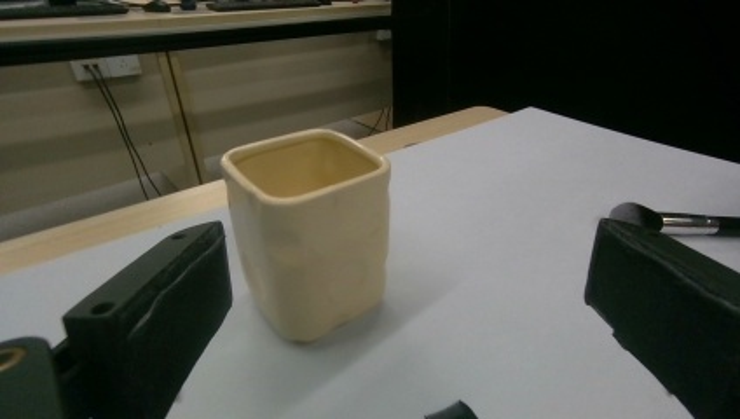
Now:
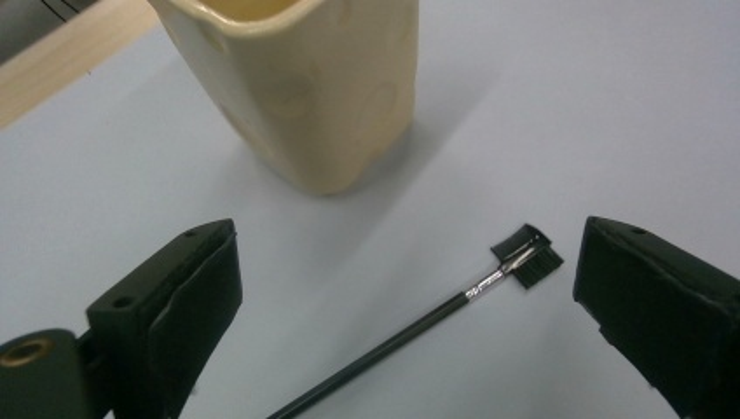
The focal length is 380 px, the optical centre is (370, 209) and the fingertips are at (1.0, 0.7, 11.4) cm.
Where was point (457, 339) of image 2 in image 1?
out of view
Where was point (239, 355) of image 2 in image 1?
out of view
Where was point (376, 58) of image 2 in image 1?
[352, 240]
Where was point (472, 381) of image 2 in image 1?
out of view
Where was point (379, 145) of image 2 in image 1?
[350, 310]
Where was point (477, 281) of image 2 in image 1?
out of view
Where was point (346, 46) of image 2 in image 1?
[333, 225]
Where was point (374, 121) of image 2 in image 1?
[346, 287]
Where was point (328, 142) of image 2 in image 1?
[308, 291]
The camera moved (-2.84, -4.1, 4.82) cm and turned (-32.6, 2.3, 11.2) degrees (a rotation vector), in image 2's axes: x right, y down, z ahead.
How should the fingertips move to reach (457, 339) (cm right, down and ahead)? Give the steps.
In image 1: out of view, so can't triangulate
Depth by eye ≈ 16.9 cm
Right of the camera = (x − centre x) × depth / focal length = (457 − 370) × 16.9 / 380 = 3.9 cm
Down from the camera = (y − centre y) × depth / focal length = (339 − 209) × 16.9 / 380 = 5.8 cm
Offset = (right, down, depth) − fingertips = (3.9, 5.8, 16.9) − (1.0, 0.7, 11.4) = (2.9, 5.1, 5.5) cm
If I closed now, would that point be between the fingertips? no
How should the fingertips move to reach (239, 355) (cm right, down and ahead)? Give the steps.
In image 1: out of view, so can't triangulate
Depth by eye ≈ 17.3 cm
Right of the camera = (x − centre x) × depth / focal length = (239 − 370) × 17.3 / 380 = -6.0 cm
Down from the camera = (y − centre y) × depth / focal length = (355 − 209) × 17.3 / 380 = 6.6 cm
Offset = (right, down, depth) − fingertips = (-6.0, 6.6, 17.3) − (1.0, 0.7, 11.4) = (-7.0, 5.9, 5.9) cm
If I closed now, would that point be between the fingertips? no
